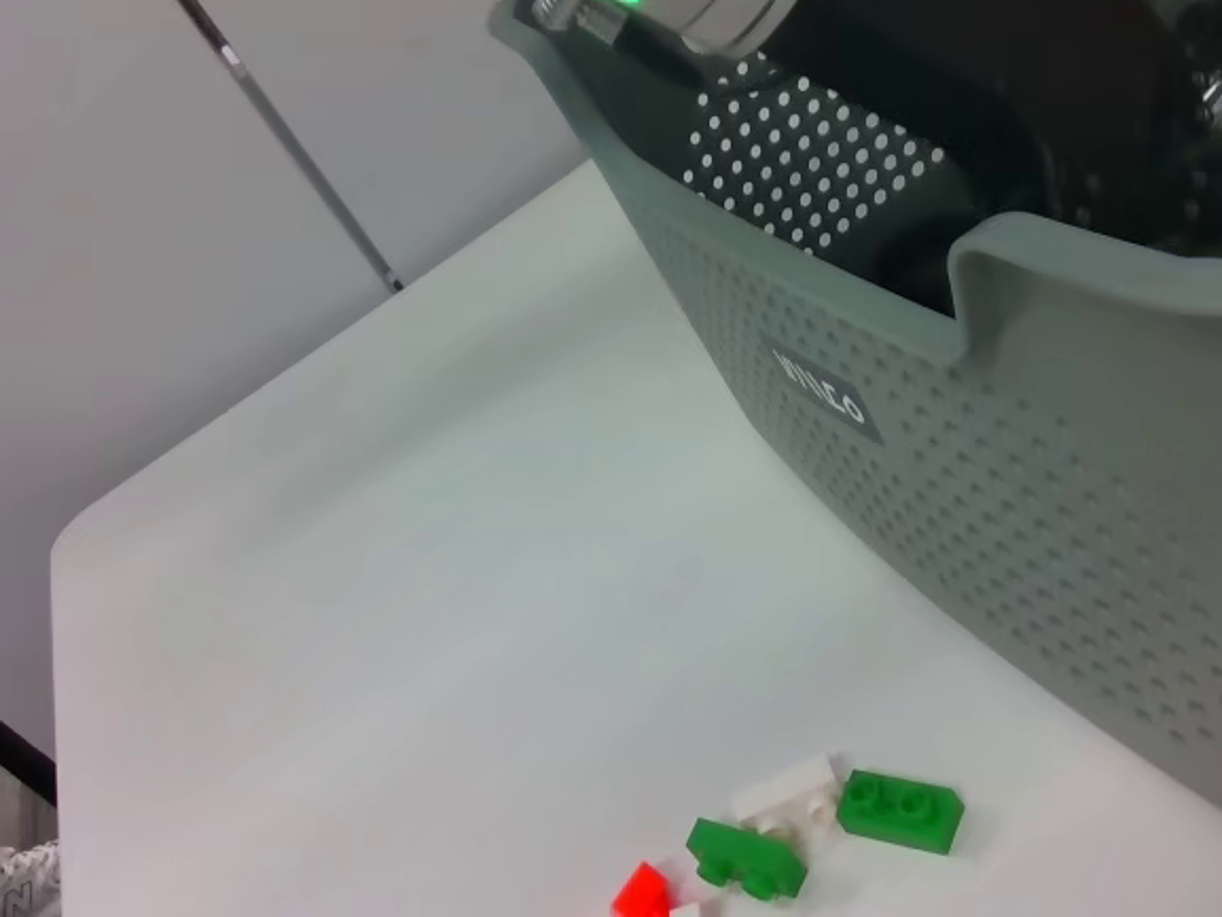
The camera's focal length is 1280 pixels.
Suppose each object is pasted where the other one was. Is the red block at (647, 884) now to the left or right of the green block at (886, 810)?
Right

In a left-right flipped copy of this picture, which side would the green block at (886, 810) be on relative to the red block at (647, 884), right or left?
Left

